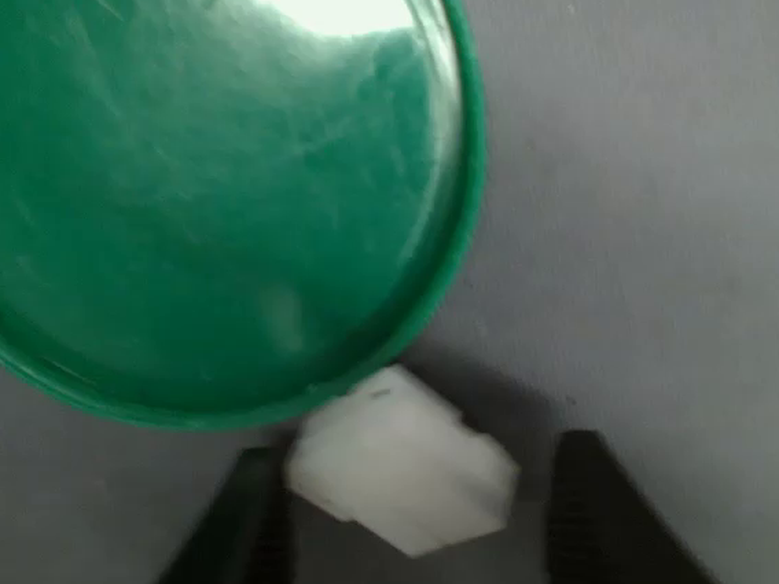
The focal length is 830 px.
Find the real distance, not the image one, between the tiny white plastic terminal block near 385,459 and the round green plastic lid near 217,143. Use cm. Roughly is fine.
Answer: 5 cm
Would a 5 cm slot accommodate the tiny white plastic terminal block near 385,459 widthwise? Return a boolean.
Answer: true
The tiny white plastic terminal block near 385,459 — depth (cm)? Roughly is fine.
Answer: 12 cm
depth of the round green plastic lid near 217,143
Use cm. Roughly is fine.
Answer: 12 cm
